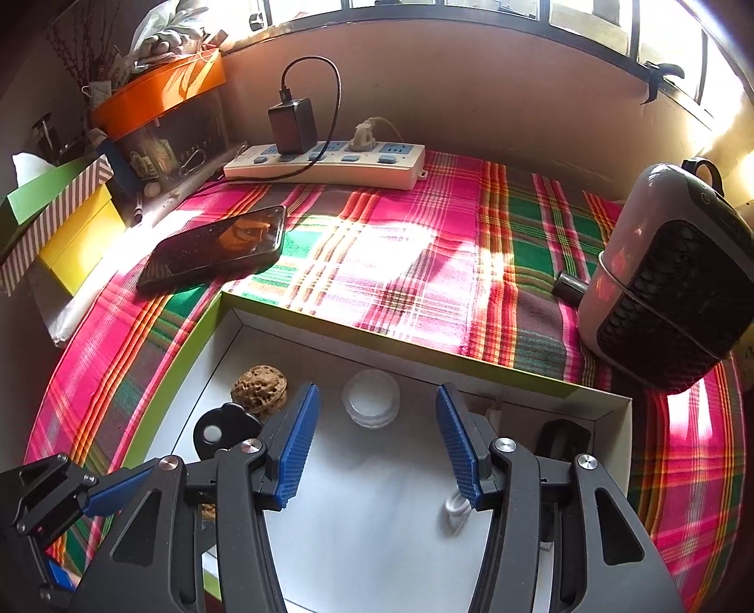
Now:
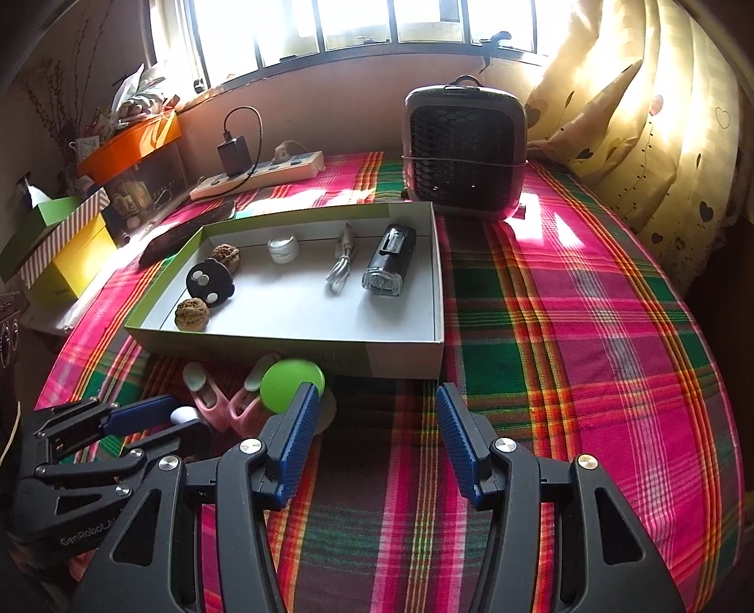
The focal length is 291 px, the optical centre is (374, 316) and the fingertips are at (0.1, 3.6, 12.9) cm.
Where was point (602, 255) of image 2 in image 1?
[719, 451]
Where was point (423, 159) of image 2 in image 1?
[639, 301]
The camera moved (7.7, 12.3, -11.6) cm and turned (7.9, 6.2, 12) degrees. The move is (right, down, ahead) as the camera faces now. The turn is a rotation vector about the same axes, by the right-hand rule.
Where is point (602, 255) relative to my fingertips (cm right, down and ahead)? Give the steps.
Match in image 1: (719, 451)
Lens distortion: too large to triangulate
Depth by eye ~ 21.6 cm
Right of the camera ~ 22.3 cm
Down from the camera ~ -6.0 cm
Offset = (right, down, depth) - fingertips = (22.3, -6.0, 21.6) - (0.1, 3.6, 12.9) = (22.2, -9.6, 8.7) cm
Would closing now pinch that exact spot? no
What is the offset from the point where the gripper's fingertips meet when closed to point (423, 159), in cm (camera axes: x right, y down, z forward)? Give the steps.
Match in image 1: (639, 301)
Lens distortion: too large to triangulate
Depth by eye ~ 23.2 cm
Right of the camera ~ 4.4 cm
Down from the camera ~ -14.1 cm
Offset = (right, down, depth) - fingertips = (4.4, -14.1, 23.2) - (0.1, 3.6, 12.9) = (4.3, -17.7, 10.3) cm
Would closing now pinch that exact spot? no
